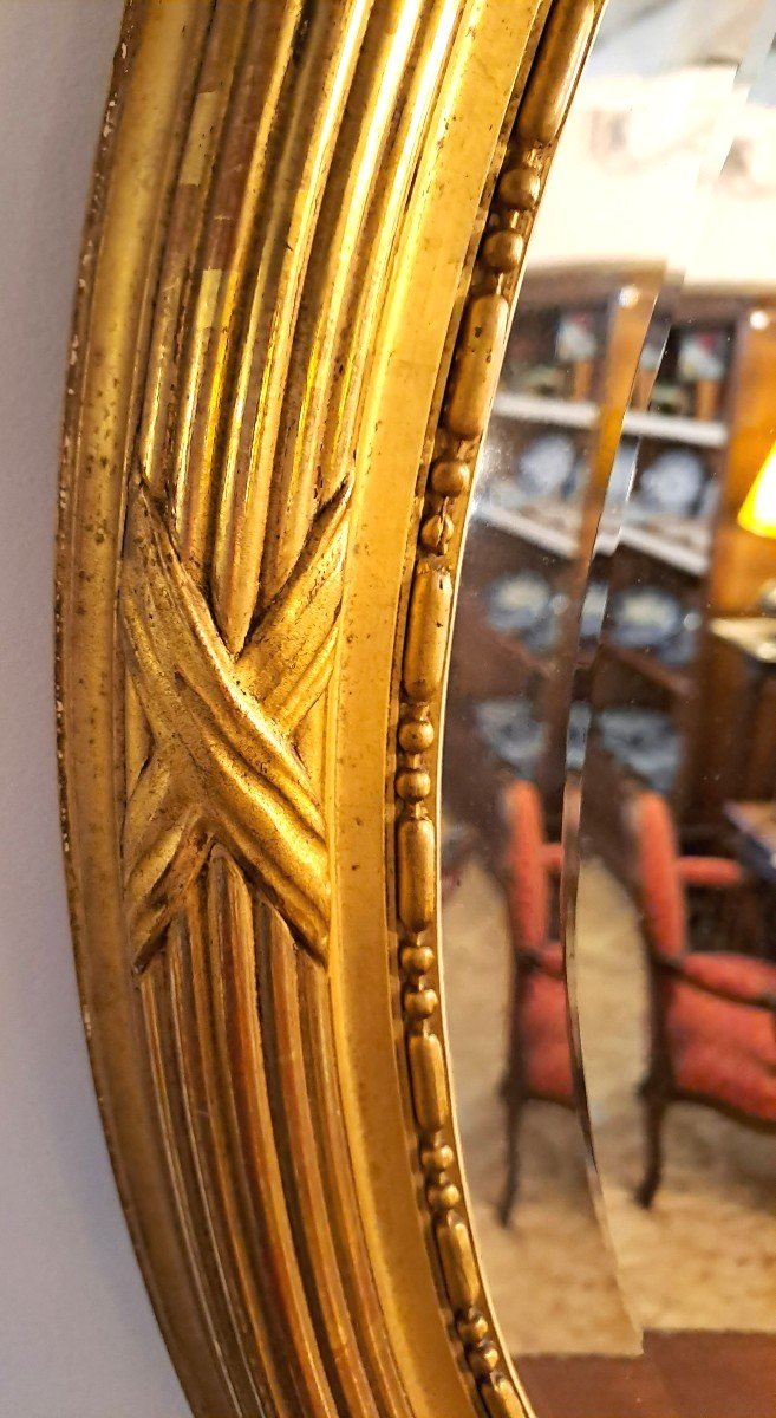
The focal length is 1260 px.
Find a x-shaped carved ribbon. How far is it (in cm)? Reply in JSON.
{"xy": [227, 730], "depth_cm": 25.9}
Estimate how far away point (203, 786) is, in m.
0.26
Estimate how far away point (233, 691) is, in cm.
25.7
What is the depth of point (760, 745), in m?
0.31
